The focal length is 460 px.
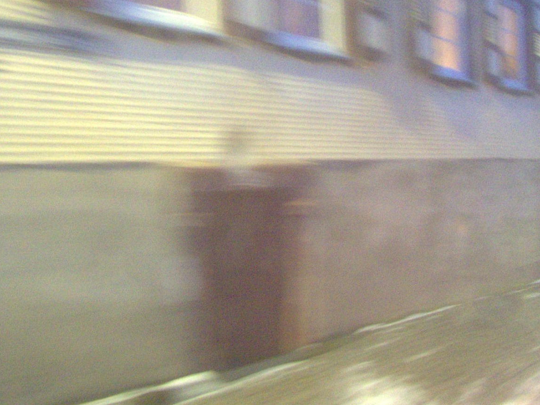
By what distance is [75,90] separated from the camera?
2.98 m

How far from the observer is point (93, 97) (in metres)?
3.05

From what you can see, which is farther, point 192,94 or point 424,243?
point 424,243

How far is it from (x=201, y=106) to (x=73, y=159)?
105 cm

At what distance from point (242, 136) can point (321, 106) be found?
3.20 feet

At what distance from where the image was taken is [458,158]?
568 centimetres

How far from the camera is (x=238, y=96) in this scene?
3.76 m

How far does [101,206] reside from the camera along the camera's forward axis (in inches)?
120

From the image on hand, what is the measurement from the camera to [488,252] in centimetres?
611

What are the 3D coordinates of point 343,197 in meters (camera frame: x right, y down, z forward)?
(0.71, -0.05, 4.48)

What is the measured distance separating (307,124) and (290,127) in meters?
0.21

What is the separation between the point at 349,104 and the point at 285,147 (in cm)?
95

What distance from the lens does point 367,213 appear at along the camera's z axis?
4663mm

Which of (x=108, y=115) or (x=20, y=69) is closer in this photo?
(x=20, y=69)

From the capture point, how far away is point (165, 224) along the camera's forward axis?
3.33 metres

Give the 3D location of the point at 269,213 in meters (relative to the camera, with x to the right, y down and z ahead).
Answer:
(-0.01, 0.09, 4.09)

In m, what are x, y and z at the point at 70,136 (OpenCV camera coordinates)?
(-1.29, -0.41, 2.95)

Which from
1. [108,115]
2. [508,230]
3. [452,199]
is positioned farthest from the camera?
[508,230]

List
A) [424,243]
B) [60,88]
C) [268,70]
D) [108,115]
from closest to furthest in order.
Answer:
1. [60,88]
2. [108,115]
3. [268,70]
4. [424,243]

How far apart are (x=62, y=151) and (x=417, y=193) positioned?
12.2ft

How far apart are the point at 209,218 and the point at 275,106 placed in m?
1.10

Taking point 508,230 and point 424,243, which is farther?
point 508,230

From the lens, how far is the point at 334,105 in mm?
4445
